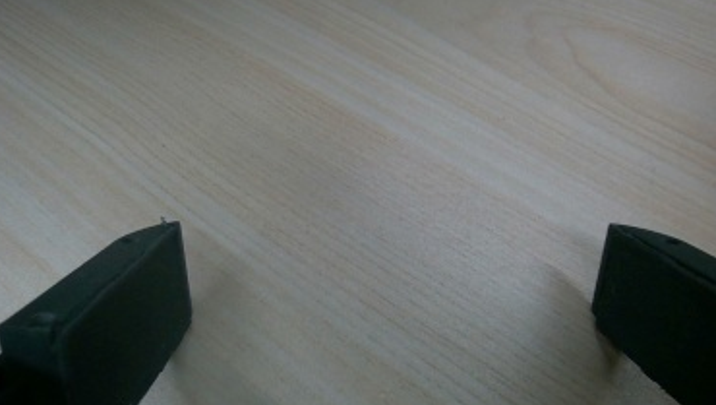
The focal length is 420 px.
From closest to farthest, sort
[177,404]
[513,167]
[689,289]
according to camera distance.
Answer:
[689,289] < [177,404] < [513,167]

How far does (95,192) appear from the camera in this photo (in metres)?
0.111

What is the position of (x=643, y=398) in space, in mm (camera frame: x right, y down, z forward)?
(61, 42, 90)

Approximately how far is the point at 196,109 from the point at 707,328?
0.415 feet

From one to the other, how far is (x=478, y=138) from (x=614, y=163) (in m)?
0.038

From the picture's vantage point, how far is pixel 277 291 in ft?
0.326

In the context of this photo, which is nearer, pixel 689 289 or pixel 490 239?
pixel 689 289

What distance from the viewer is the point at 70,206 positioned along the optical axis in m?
0.109

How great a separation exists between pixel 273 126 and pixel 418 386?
79 mm

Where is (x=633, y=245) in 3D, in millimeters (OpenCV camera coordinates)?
(50, 8, 76)

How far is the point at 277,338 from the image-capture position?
0.095m

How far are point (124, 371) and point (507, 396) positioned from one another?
74 millimetres

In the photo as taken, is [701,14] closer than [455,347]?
No

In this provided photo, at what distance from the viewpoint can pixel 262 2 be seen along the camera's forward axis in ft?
0.481

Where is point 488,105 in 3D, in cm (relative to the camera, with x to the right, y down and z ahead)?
(3.9, -2.9, 12.6)

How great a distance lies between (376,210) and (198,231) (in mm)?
46

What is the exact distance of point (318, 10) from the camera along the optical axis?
5.70 inches

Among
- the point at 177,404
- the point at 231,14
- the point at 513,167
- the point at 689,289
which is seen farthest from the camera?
the point at 231,14

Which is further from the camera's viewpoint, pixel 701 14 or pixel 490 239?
pixel 701 14

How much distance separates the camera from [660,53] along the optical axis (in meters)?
0.137

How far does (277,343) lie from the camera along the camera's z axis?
0.094 meters

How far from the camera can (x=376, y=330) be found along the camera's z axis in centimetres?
9.6

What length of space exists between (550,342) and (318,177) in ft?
0.227
